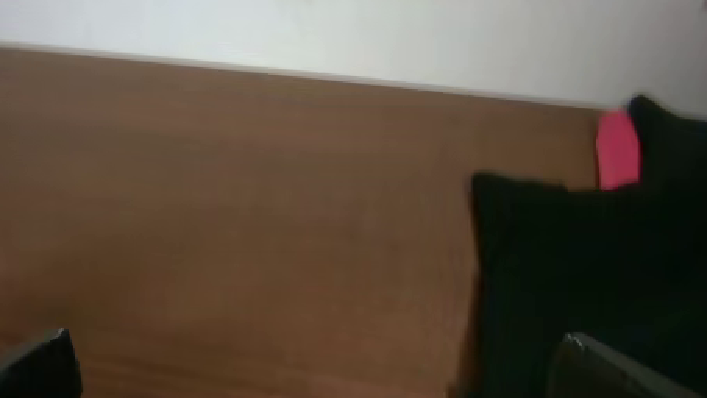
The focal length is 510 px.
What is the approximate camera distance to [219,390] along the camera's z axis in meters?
0.301

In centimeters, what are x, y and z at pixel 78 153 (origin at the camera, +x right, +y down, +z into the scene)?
(-25.7, -4.2, 45.3)

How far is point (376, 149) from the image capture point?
51.2 cm

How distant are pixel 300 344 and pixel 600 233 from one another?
0.264m

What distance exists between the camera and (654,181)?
479 millimetres

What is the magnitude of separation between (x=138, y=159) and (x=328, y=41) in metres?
0.261

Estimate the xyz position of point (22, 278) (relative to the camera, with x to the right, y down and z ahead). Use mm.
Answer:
(-234, 57, 342)

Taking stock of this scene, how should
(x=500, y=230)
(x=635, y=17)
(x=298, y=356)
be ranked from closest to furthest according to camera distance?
(x=298, y=356) < (x=500, y=230) < (x=635, y=17)

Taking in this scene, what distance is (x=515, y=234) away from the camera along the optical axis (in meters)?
0.422

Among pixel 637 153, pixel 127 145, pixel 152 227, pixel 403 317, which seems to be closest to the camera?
pixel 403 317

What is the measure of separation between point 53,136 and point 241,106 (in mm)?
190

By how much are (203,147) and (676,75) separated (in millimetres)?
542

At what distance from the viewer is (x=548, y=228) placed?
0.431m

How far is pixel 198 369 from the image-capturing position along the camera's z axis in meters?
0.309

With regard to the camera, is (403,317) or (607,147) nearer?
(403,317)

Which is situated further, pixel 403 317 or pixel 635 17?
pixel 635 17

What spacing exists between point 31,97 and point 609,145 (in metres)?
0.619

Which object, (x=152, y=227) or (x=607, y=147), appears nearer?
(x=152, y=227)

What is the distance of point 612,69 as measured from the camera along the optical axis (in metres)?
0.603

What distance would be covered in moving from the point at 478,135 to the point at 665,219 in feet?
0.619

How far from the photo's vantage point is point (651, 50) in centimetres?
58.7

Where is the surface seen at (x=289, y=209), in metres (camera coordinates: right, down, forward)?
(-0.055, 0.009, 0.428)

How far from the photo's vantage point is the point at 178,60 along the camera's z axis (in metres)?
0.603
